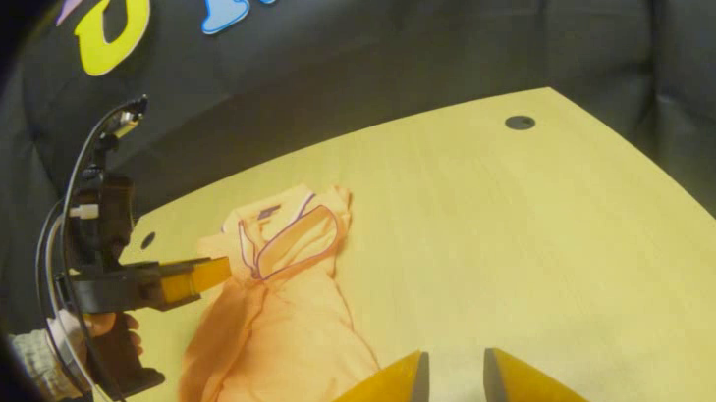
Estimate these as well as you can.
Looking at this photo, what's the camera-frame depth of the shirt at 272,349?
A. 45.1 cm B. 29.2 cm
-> B
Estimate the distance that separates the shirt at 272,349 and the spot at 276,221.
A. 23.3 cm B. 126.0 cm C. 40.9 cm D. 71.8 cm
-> A
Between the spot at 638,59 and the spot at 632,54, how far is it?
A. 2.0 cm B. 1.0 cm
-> A
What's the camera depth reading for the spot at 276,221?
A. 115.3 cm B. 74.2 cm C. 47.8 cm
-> C
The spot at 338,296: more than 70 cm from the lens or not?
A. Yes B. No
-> B
